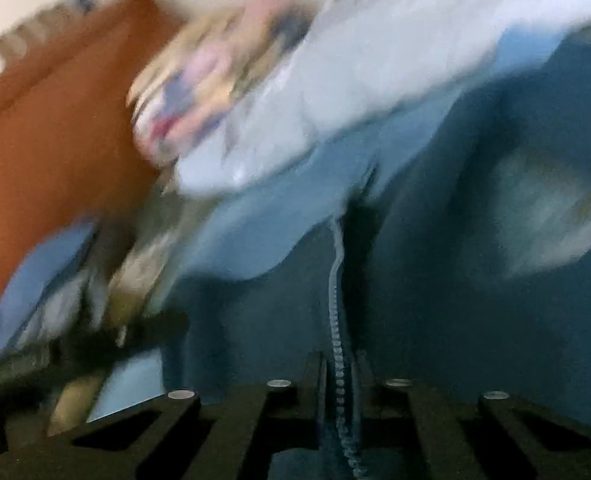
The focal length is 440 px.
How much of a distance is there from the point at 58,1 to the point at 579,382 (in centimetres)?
188.4

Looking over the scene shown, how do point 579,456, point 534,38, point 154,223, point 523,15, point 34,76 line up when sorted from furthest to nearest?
point 34,76
point 154,223
point 523,15
point 534,38
point 579,456

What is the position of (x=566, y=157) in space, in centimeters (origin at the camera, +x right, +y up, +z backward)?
(17.1, 5.5, -24.4)

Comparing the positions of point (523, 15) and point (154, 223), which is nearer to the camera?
point (523, 15)

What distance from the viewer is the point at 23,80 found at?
107.4 centimetres

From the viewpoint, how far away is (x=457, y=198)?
0.273 metres

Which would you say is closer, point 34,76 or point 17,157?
point 17,157

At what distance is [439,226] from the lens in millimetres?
255

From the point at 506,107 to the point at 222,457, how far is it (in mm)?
305

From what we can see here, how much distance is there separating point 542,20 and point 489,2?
0.230 feet

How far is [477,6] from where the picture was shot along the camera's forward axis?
0.431 meters

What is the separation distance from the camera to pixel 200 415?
0.286ft

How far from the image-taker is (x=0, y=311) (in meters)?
0.737

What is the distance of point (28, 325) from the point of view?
596mm

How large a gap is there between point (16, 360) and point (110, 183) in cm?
109.8

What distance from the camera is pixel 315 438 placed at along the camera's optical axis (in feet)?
0.300

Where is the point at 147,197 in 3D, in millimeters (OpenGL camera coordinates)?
(-406, 117, -1173)

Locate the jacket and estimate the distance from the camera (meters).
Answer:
(549, 330), 0.167 meters
